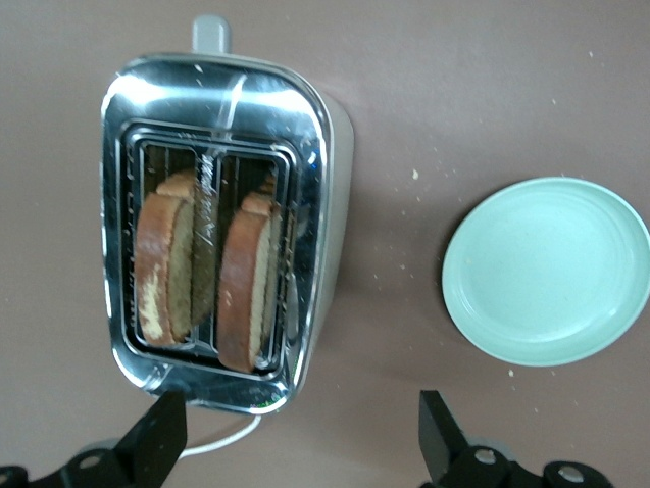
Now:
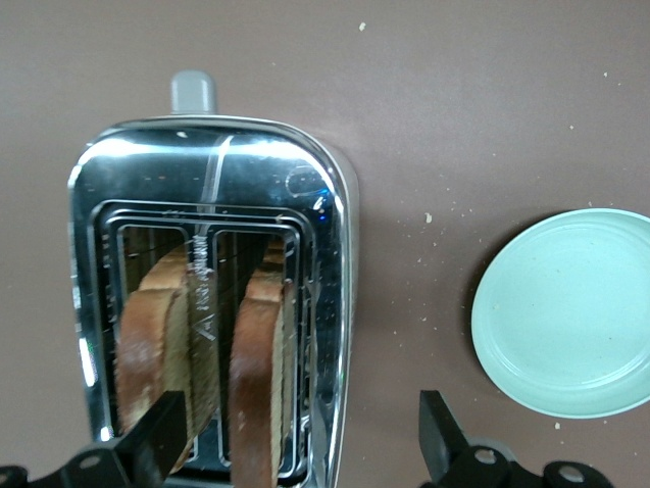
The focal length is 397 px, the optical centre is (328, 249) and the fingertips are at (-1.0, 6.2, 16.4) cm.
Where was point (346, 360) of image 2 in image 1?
[320, 276]
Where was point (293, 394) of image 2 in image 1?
[274, 297]
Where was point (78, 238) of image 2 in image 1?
[106, 149]
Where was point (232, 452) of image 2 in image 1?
[219, 327]
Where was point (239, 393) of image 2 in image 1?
[228, 278]
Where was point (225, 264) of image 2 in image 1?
[226, 187]
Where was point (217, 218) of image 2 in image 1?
[223, 144]
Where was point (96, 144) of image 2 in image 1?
[125, 72]
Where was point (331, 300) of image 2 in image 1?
[311, 220]
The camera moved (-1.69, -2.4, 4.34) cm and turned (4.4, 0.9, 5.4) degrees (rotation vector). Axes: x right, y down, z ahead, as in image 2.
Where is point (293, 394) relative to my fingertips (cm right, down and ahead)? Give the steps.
Same point in image 1: (274, 297)
Lens distortion: small
Without the rotation = (274, 297) rotated by (-4.4, -0.9, -5.4) degrees = (273, 334)
Disparity in y = 334 - 394 = -60 px
Pixels from centre = 334 - 249 = 85 px
Depth = (focal length × move down - pixels from centre × move ahead) / disparity = (397 × (-2.4) - 85 × 4.34) / (-60) = (-952.8 - 368.9) / (-60) = -1321.7 / (-60) = 22.0 cm
Right of the camera = (x - centre x) × depth / focal length = (293 - 328) × 22.0 / 397 = -1.9 cm
Down from the camera = (y - centre y) × depth / focal length = (394 - 249) × 22.0 / 397 = 8.0 cm
From the fingertips = (right, down, depth) - fingertips = (-1.9, 8.0, 22.0) - (-1.0, 6.2, 16.4) = (-0.9, 1.8, 5.6) cm
Between the fingers? no
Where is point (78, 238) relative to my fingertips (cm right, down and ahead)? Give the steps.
Same point in image 1: (106, 149)
Lens distortion: small
Without the rotation = (106, 149) rotated by (-4.4, -0.9, -5.4) degrees = (94, 201)
Disparity in y = 201 - 238 = -37 px
Pixels from centre = 201 - 249 = -48 px
Depth = (focal length × move down - pixels from centre × move ahead) / disparity = (397 × (-2.4) - (-48) × 4.34) / (-37) = (-952.8 - (-208.32)) / (-37) = -744.48 / (-37) = 20.1 cm
Right of the camera ≈ -12.9 cm
Down from the camera ≈ -0.6 cm
From the fingertips = (right, down, depth) - fingertips = (-12.9, -0.6, 20.1) - (-1.0, 6.2, 16.4) = (-11.9, -6.8, 3.7) cm
Between the fingers? no
